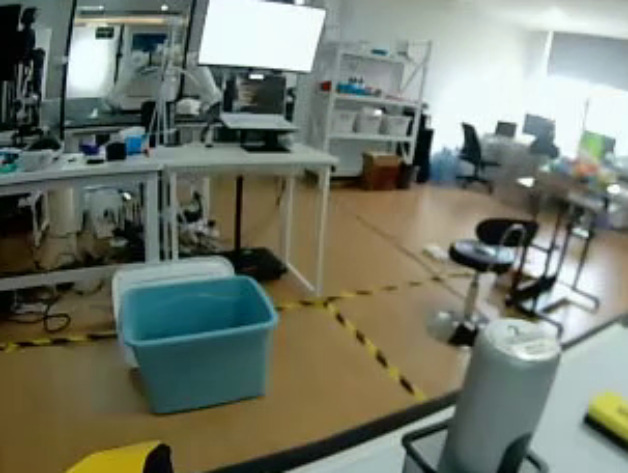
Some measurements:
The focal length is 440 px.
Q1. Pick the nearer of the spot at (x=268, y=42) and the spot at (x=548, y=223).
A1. The nearer one is the spot at (x=268, y=42).

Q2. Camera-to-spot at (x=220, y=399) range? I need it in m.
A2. 1.49 m.

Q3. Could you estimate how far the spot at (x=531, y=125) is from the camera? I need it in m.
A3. Roughly 4.77 m.

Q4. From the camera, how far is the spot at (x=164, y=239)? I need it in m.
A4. I'd estimate 1.91 m.

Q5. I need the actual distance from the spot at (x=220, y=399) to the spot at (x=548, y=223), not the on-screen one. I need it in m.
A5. Just about 3.33 m.

